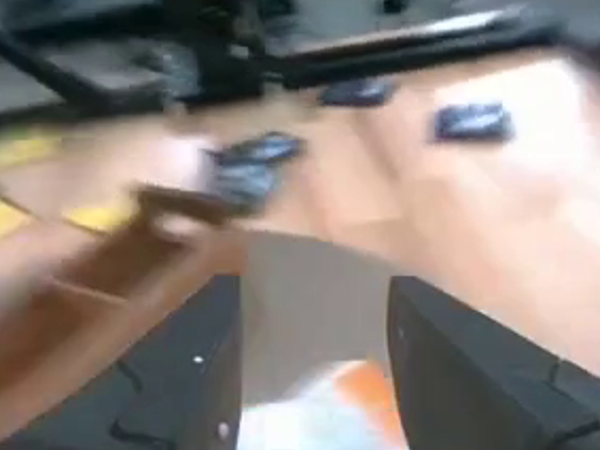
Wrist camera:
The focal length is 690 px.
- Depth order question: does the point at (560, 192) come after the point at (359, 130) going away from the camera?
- no
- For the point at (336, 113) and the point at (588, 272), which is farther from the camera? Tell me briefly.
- Probably the point at (336, 113).
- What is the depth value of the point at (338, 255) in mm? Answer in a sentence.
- It's roughly 434 millimetres from the lens.
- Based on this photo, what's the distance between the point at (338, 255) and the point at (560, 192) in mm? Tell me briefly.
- Roughly 160 millimetres.
